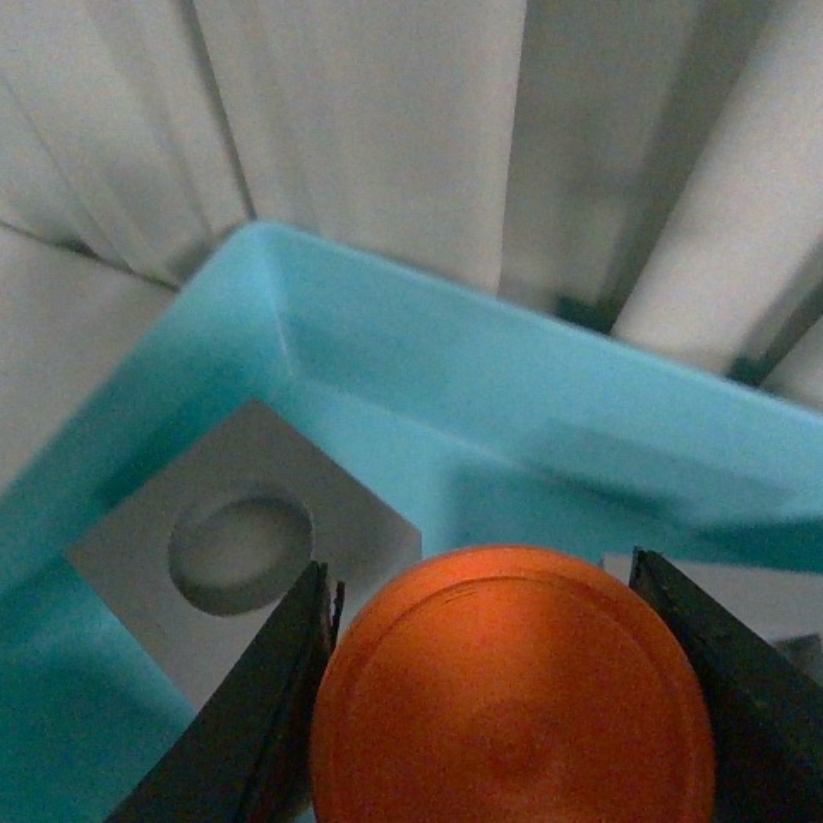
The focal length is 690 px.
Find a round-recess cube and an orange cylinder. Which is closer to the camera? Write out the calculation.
Round-recess cube: at (239, 547), depth ≈ 23.2 cm
Orange cylinder: at (510, 695), depth ≈ 7.5 cm
Depths: 7.5 < 23.2
Closer to the camera: orange cylinder
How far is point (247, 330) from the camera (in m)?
0.316
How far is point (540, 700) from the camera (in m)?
0.075
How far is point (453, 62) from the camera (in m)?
0.197
